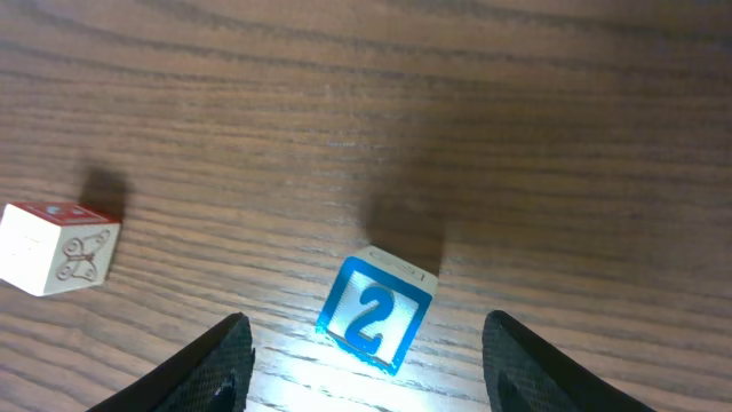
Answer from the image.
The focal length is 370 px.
Relative to the gripper, the block at (57, 235) is on the left.
The range from the camera to the block at (57, 235) is 14.4 centimeters.
